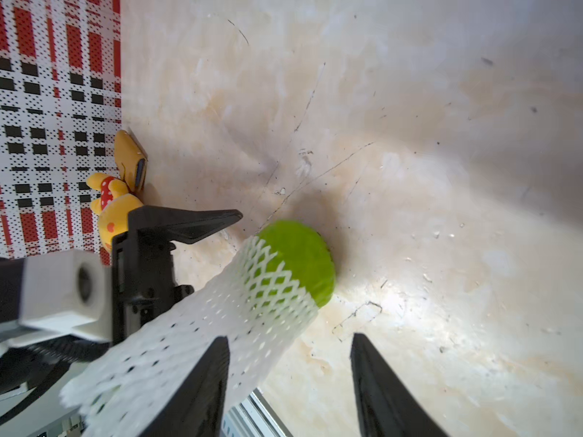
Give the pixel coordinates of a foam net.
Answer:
(175,332)

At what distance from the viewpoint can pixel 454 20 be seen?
14.4cm

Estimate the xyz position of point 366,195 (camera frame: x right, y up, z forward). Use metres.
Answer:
(0.058, 0.017, 0.193)

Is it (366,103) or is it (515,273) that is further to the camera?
(366,103)

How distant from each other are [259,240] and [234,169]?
5.18 inches

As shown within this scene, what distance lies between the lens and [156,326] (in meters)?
0.153

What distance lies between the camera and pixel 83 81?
0.502 metres

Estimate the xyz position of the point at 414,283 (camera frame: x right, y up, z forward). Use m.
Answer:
(0.088, -0.043, 0.179)

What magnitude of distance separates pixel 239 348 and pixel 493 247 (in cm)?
16.3

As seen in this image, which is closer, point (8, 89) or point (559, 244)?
point (559, 244)

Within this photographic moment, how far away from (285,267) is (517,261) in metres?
0.136

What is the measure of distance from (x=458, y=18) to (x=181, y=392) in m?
0.214

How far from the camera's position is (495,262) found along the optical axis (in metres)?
0.148

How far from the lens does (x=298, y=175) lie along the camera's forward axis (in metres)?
0.231

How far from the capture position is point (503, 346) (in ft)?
0.495

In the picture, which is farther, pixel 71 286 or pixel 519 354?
pixel 519 354

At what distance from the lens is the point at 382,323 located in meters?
0.198

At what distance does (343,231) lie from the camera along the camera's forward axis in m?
0.210
